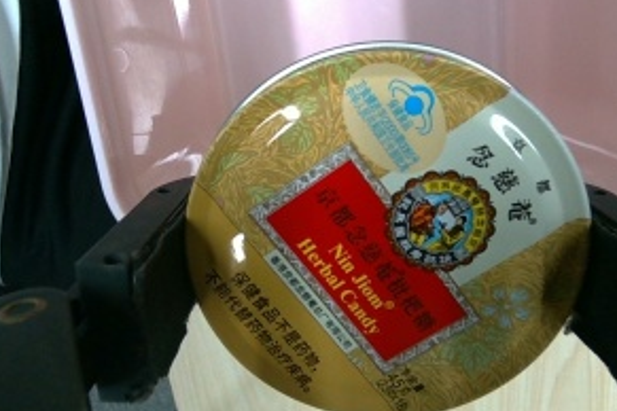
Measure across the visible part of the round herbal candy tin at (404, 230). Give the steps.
Real size: about 6.3 cm
Endpoints: (187, 230), (586, 230)
Apparent size = 586 - 187 = 399 px
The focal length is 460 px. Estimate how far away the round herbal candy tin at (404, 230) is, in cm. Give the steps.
Distance = focal length * real size / apparent size = 460 * 6.3 / 399 = 7.3 cm
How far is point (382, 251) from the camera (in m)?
0.071
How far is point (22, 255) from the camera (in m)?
0.328
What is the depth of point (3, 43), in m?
0.281
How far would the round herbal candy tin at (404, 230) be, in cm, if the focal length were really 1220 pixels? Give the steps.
Distance = focal length * real size / apparent size = 1220 * 6.3 / 399 = 19.3 cm
